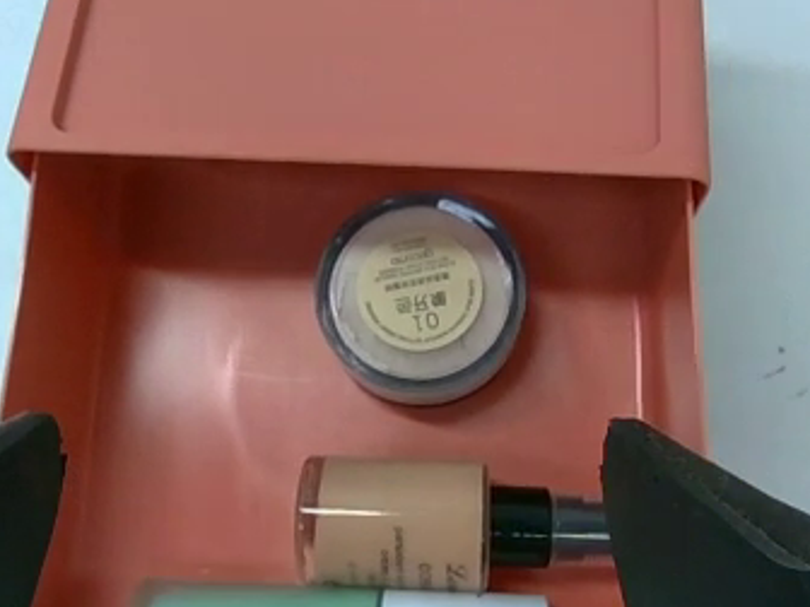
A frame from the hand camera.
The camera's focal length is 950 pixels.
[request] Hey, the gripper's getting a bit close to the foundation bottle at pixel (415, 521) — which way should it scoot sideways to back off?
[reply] left
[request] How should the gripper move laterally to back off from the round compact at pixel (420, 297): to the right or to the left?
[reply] left
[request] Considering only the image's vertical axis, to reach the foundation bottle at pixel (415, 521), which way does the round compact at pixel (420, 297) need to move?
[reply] down
